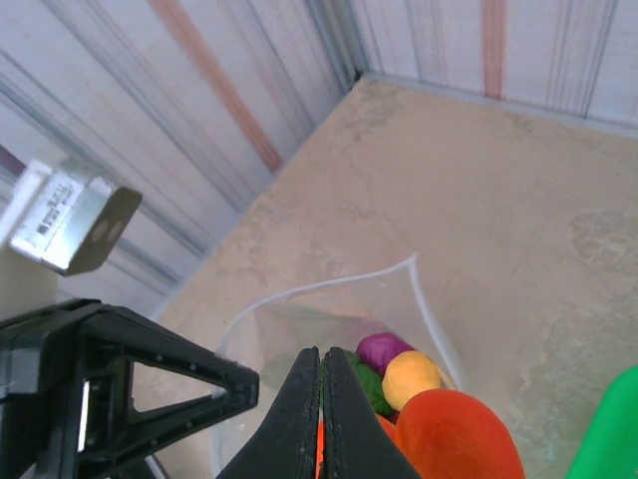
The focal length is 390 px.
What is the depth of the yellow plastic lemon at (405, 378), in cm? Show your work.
Physical span: about 5.2 cm
Edge pixels: (384, 391), (433, 362)
Span in the image = sqrt((433 - 384)^2 + (391 - 362)^2) = 57 px
Depth = focal length * physical span / span in the image = 390 * 5.2 / 57 = 35.6 cm
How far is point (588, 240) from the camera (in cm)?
46.0
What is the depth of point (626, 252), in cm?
43.9
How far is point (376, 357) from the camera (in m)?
0.407
